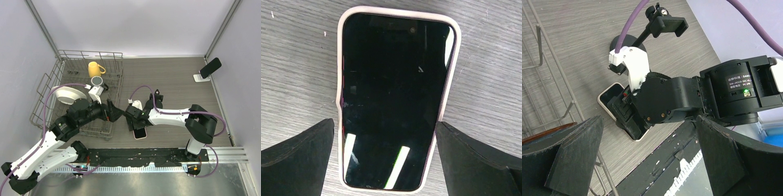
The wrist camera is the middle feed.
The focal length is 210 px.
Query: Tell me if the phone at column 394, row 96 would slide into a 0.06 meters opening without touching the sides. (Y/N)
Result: N
